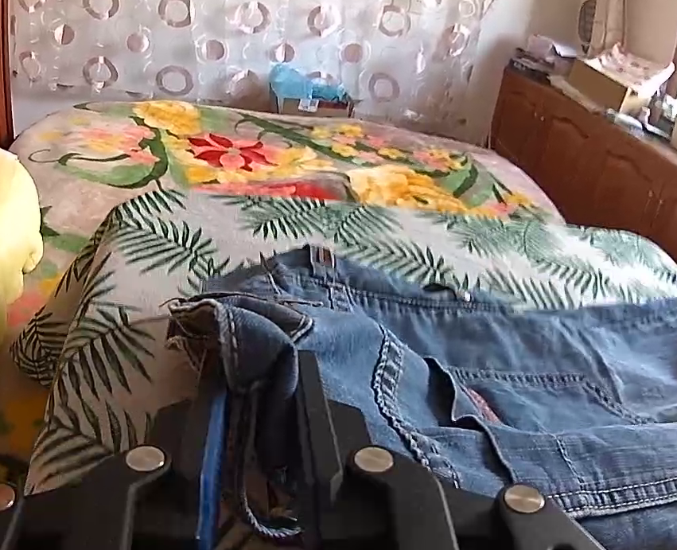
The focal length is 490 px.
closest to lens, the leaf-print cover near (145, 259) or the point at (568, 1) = leaf-print cover near (145, 259)
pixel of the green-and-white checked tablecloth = not in the image
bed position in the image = (352, 156)
